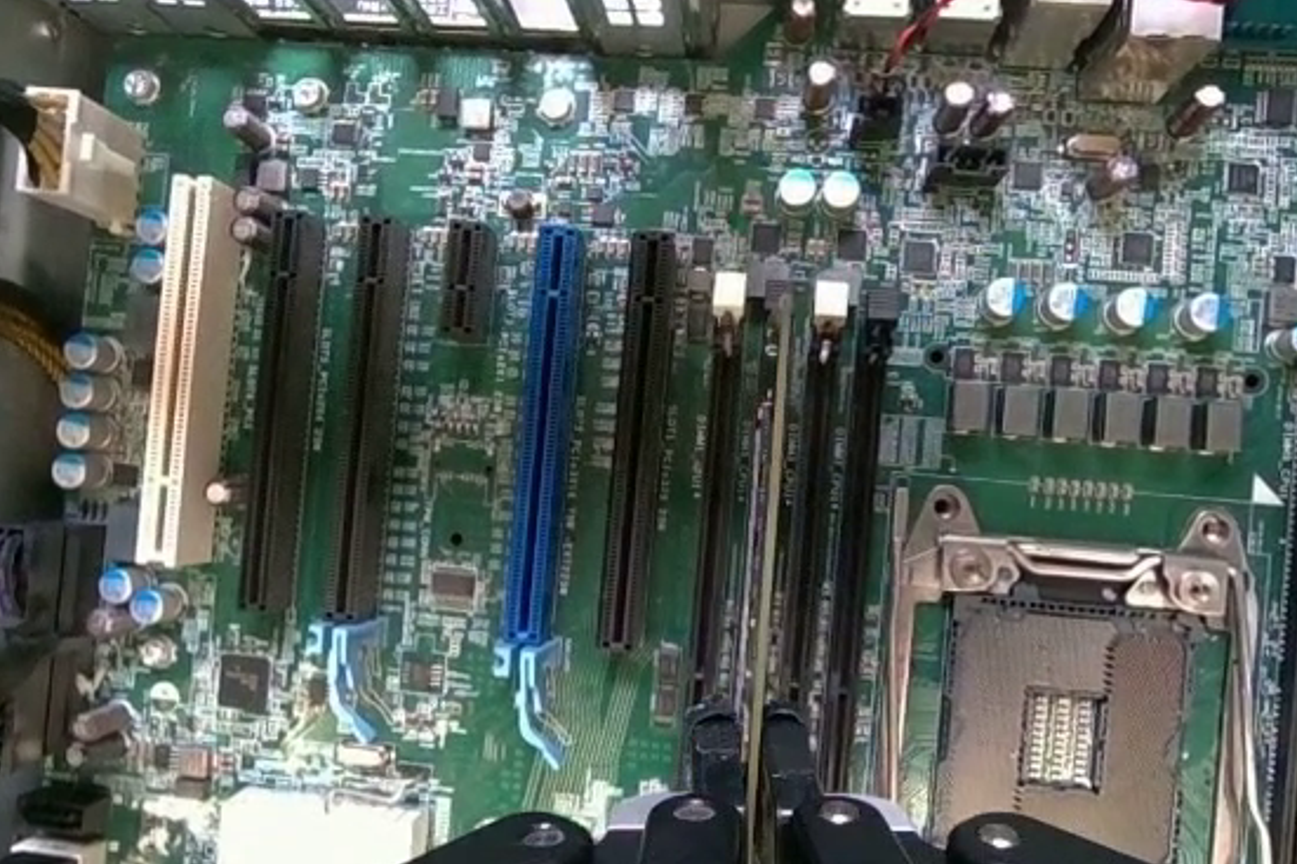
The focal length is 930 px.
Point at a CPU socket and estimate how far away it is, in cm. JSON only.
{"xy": [1072, 693], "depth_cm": 19.4}
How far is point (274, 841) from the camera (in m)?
0.201
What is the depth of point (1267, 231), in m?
0.195
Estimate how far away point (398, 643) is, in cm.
21.0
